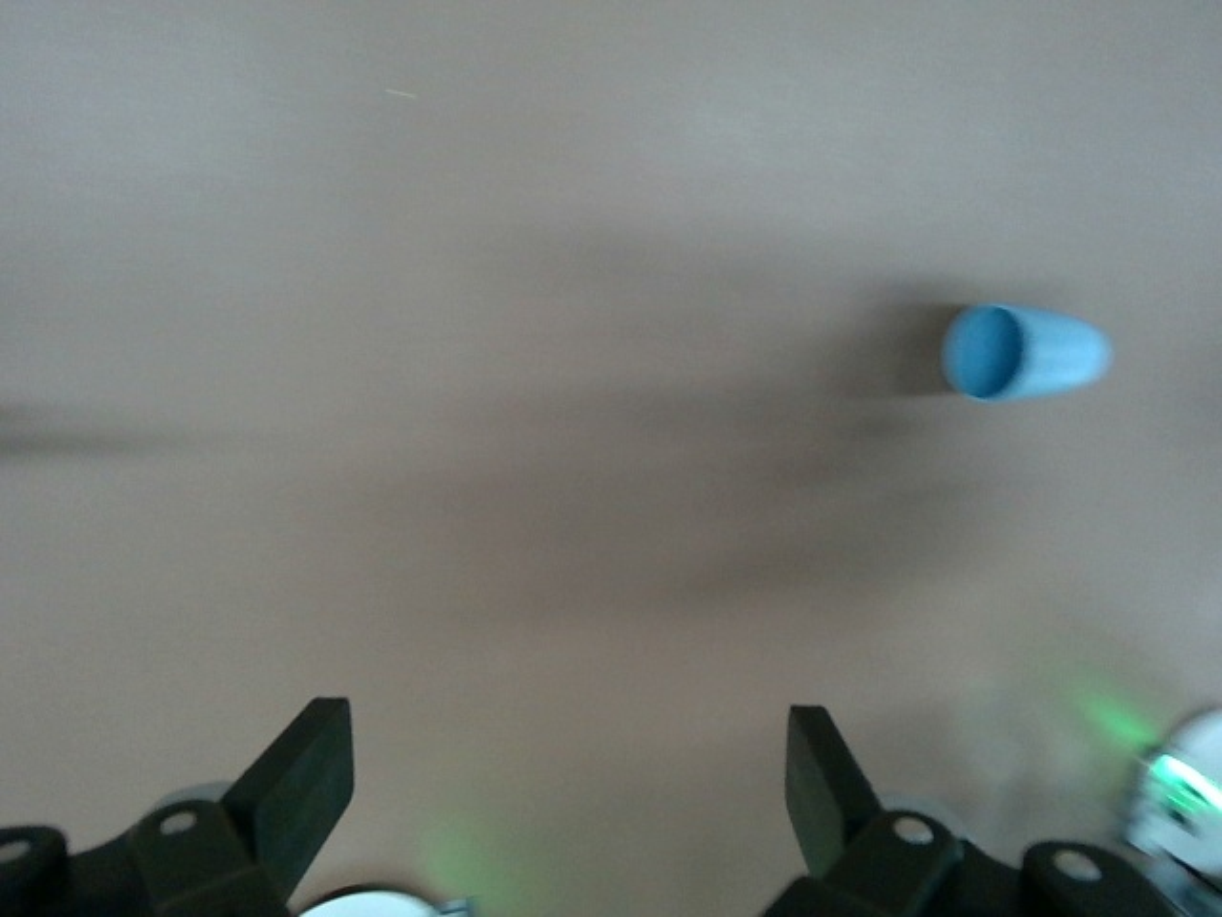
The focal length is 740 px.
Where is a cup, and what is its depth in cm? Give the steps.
Position in the image: (1003, 352)
Edges: (944, 352), (1110, 352)
Apparent size = 1110 − 944 = 166 px
Physical size ≈ 14.1 cm
Depth = focal length × physical size ÷ apparent size = 740 × 14.1 ÷ 166 = 62.9 cm
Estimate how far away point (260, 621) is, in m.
0.530
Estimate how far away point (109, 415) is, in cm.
45.5
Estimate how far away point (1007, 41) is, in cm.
54.7
